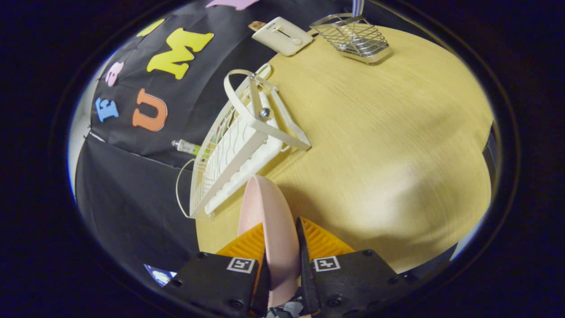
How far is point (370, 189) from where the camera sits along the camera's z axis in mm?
119

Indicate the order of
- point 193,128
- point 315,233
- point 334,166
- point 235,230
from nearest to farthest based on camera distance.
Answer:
point 315,233, point 334,166, point 235,230, point 193,128

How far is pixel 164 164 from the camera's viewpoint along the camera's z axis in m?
0.832

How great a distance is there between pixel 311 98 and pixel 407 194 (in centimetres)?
22.6

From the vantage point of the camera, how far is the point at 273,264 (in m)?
0.065

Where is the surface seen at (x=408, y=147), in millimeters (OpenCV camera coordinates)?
(122, -14, 100)

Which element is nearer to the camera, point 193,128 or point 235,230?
point 235,230

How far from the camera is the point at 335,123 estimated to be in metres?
0.179

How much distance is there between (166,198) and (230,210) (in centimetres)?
77.7

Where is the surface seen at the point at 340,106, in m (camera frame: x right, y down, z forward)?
(0.081, -0.086, 0.182)

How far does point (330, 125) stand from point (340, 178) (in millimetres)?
85

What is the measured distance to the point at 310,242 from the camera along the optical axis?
3.55 inches

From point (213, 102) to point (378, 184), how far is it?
871 millimetres

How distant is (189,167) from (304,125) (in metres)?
1.088

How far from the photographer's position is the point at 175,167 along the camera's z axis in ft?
2.932

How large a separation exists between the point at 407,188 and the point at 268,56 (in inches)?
31.92

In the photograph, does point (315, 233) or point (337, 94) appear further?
point (337, 94)

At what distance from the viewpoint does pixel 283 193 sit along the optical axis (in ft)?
0.673

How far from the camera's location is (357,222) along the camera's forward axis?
0.115 meters

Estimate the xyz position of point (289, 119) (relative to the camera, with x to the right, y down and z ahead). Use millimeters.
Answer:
(11, -72, 227)

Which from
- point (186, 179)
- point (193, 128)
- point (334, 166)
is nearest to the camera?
point (334, 166)

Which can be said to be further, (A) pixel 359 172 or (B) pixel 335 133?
(B) pixel 335 133

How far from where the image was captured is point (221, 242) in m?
0.325
